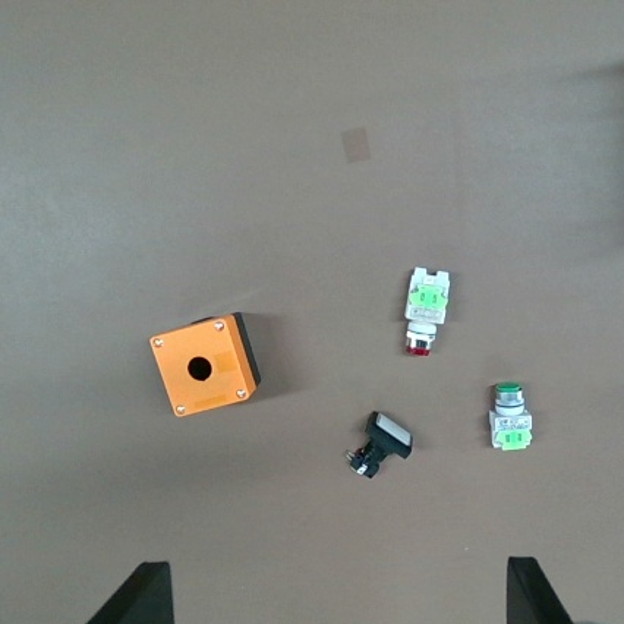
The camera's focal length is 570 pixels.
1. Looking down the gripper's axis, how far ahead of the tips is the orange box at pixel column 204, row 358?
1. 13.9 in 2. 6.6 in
1
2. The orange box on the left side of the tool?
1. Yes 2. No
1
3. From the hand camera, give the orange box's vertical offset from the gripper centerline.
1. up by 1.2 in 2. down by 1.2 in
1
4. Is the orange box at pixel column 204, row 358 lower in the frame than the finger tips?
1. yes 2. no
2
